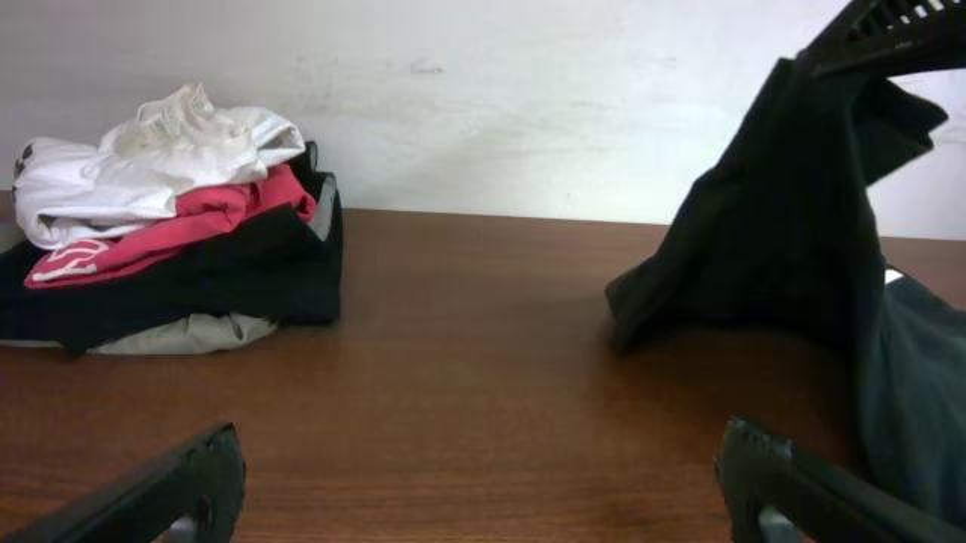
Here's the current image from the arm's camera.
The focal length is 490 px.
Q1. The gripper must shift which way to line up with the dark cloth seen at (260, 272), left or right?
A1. left

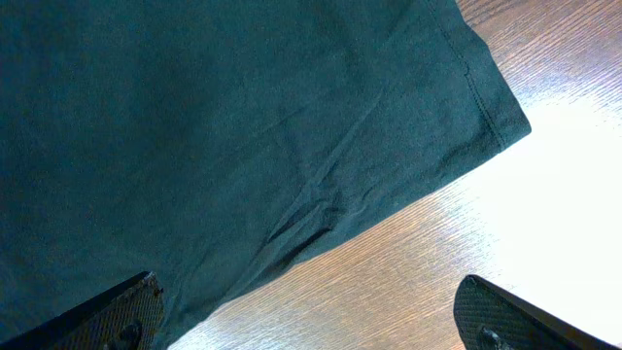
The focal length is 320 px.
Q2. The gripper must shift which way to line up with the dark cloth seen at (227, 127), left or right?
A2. left

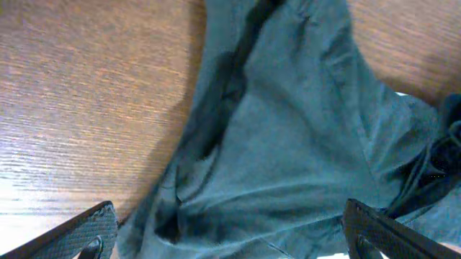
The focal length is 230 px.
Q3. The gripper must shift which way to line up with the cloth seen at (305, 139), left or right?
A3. right

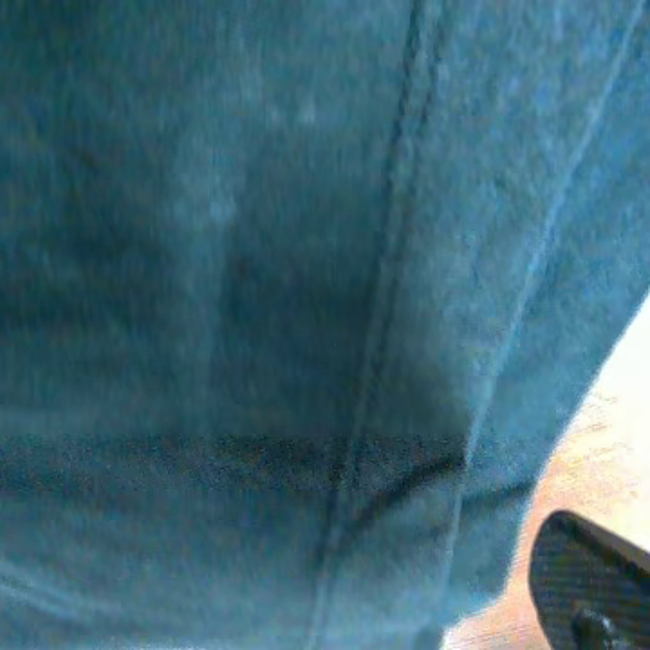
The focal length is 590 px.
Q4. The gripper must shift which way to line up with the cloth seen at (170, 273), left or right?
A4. left

